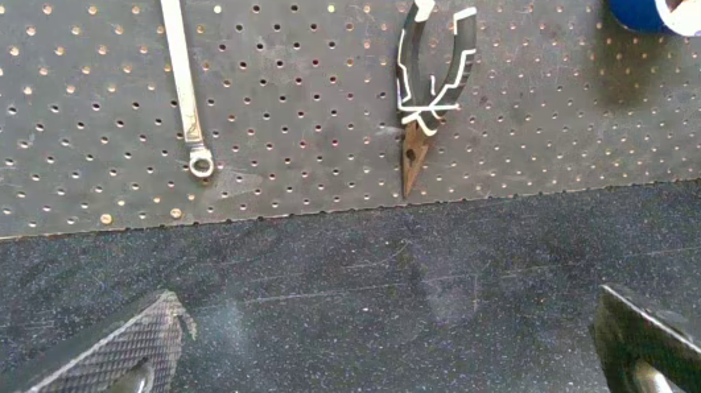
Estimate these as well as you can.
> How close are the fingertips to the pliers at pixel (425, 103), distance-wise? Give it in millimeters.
Something like 258 millimeters.
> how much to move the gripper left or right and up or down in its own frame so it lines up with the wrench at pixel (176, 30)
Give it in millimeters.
Move 149 millimeters to the left and 22 millimeters up.
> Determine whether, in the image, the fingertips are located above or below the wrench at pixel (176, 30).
In the image, the fingertips are below the wrench at pixel (176, 30).
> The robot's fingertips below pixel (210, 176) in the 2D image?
Yes.
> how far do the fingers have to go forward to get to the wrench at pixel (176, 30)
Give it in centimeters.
That'd be 21.3 centimeters.
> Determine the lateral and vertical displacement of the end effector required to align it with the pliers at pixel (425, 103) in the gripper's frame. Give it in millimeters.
The sideways and vertical offset from the gripper's axis to the pliers at pixel (425, 103) is 22 millimeters to the right and 40 millimeters down.
